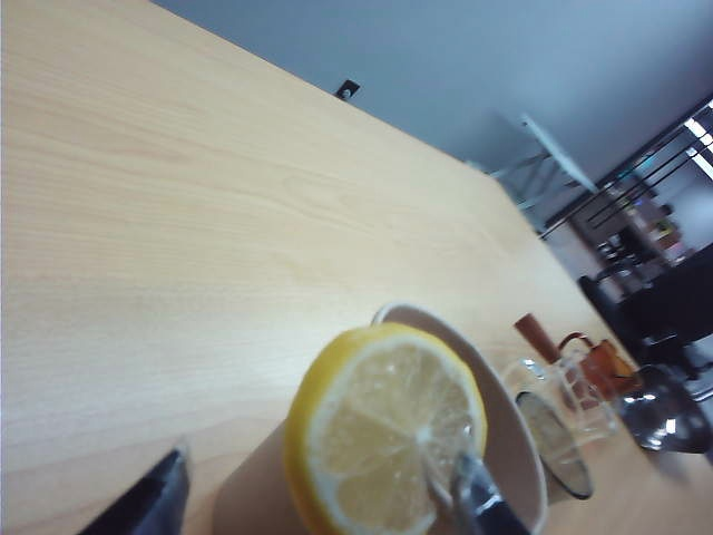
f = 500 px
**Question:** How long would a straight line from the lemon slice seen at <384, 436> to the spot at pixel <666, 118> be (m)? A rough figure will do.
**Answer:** Between the lemon slice seen at <384, 436> and the spot at pixel <666, 118>, the distance is 4.95 metres.

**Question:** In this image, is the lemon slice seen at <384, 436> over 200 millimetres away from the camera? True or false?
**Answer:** False.

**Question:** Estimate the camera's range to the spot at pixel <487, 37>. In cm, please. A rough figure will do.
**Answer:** Measured from the camera, the spot at pixel <487, 37> is 244 centimetres away.

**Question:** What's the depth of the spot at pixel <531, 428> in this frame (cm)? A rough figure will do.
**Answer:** From the viewpoint of this photo, the spot at pixel <531, 428> is 27 centimetres away.

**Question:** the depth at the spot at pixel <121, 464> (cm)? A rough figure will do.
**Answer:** The spot at pixel <121, 464> sits 17 centimetres from the camera.

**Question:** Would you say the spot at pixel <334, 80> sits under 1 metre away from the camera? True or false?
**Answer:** False.

